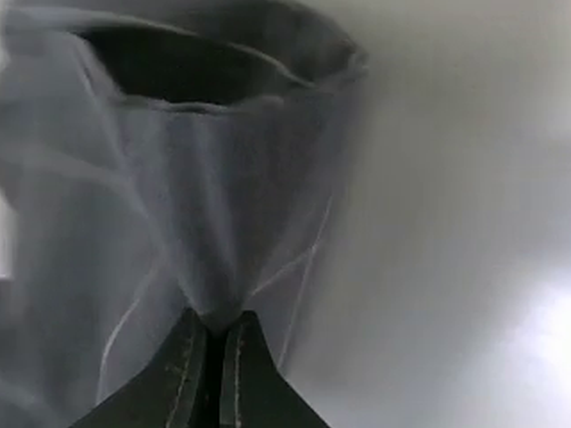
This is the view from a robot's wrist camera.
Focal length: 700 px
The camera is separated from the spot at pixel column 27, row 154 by 30.0 cm.
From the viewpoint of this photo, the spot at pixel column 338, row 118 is 18.1 cm away.
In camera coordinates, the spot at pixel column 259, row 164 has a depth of 15.4 cm.
